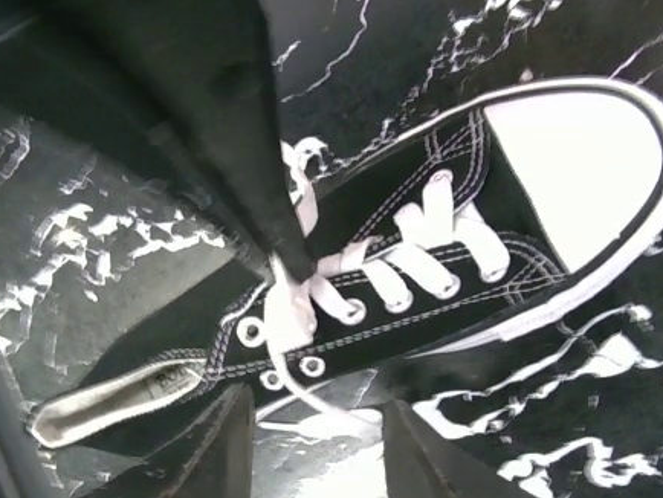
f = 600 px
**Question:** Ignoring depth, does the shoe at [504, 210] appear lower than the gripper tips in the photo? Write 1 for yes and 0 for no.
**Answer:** 0

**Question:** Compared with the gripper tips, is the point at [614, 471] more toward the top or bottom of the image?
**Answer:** bottom

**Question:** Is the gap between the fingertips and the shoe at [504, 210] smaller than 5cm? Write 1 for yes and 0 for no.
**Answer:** 0

